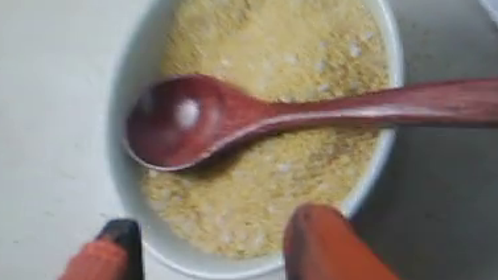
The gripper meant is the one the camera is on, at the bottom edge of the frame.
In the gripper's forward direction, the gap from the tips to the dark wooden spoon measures 13 centimetres.
